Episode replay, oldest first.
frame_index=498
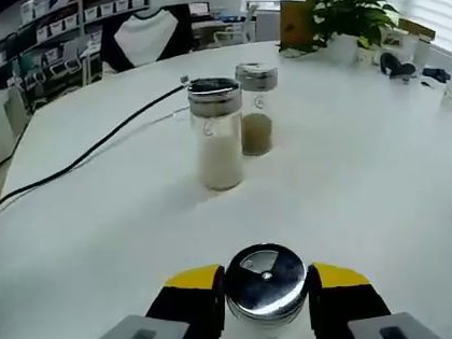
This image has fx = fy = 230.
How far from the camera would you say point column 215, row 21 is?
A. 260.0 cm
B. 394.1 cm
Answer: A.
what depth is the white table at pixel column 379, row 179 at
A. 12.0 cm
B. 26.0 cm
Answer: B.
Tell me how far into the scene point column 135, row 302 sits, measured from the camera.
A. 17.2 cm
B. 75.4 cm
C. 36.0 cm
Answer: A.
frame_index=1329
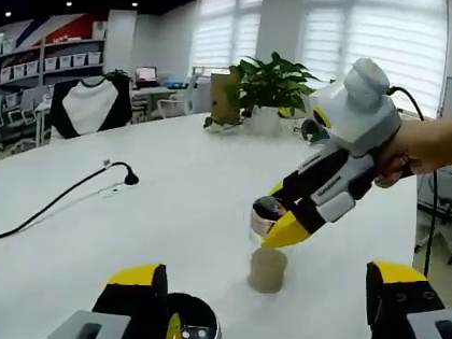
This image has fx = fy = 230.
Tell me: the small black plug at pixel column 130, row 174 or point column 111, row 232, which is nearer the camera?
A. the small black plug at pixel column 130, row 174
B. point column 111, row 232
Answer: B.
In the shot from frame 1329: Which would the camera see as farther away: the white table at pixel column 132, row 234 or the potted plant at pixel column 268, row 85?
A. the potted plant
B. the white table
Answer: A.
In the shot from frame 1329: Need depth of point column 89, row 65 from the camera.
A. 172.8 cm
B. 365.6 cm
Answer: B.
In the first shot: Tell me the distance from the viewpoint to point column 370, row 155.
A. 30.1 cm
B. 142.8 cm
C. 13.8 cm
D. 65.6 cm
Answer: A.
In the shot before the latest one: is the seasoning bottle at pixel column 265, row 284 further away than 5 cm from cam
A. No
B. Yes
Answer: B.
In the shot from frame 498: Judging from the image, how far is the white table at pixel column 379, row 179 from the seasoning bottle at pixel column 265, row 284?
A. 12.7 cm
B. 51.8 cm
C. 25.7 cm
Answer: C.
